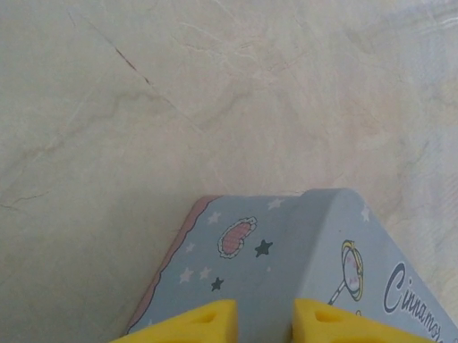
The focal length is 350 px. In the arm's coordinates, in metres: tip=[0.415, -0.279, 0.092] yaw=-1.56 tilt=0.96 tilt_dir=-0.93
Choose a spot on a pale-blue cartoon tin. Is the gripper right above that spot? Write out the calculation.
Pale-blue cartoon tin: pixel (329, 238)
Spot straight below the gripper: (264, 317)
Error right in the picture ≈ 0.017 m
Error up in the picture ≈ 0.020 m
Picture right, in the arm's axes = (cos(yaw), sin(yaw)) = (cos(-1.56), sin(-1.56)) = (0.011, -1.000)
Picture up, in the arm's axes = (-sin(yaw), cos(yaw)) = (1.000, 0.011)
Move = error right × picture right + error up × picture up = 0.017 × (0.011, -1.000) + 0.020 × (1.000, 0.011) = (0.020, -0.017) m
Target = tip + move = (0.415, -0.279) + (0.020, -0.017) = (0.435, -0.296) m
Distance to move = √(0.020² + (-0.017)²) = 0.026 m
Lined up (within 0.02 m)? 0.026 ≥ 0.02, so no
